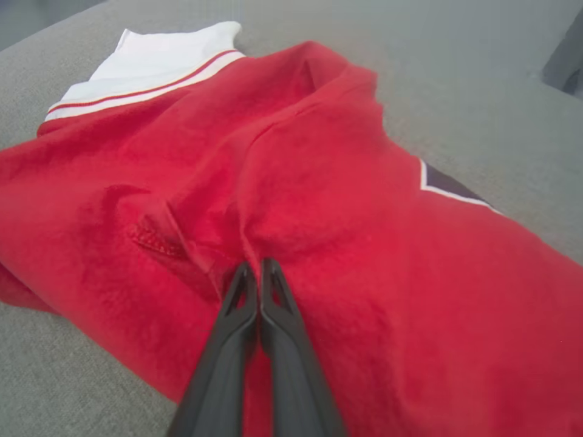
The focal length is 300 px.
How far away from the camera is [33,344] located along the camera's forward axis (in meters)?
0.148

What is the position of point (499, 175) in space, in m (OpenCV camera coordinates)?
(0.133, -0.027, 0.210)

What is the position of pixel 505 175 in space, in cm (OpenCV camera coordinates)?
(13.7, -2.7, 21.0)

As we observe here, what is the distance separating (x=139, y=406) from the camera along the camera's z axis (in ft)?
0.417

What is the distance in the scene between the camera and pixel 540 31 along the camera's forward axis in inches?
17.81

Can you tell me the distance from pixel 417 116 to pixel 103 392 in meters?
0.284

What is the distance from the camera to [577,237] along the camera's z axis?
0.177 m

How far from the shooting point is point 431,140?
23.4cm

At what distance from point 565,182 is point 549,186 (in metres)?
0.012

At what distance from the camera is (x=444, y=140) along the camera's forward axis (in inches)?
9.22

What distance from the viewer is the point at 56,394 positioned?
13.2 cm

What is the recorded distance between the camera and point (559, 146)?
9.23 inches

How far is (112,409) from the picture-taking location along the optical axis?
4.99 inches

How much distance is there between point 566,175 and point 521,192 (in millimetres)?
41

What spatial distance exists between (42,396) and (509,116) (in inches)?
14.61

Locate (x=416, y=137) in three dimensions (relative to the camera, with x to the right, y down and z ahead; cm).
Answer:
(9.0, -5.9, 23.6)

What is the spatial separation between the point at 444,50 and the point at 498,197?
0.132m

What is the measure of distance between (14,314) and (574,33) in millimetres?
678
